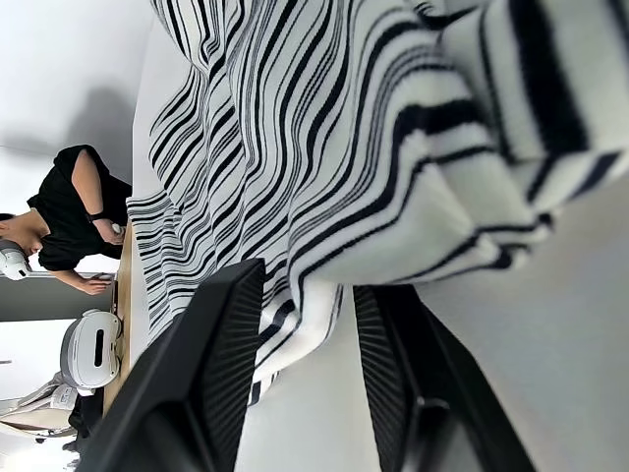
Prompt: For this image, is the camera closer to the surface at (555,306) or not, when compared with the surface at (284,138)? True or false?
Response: true

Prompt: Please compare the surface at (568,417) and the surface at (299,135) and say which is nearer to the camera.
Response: surface at (568,417)

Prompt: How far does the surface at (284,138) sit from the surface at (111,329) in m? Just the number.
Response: 0.723

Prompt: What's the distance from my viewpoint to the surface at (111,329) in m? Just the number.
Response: 0.657

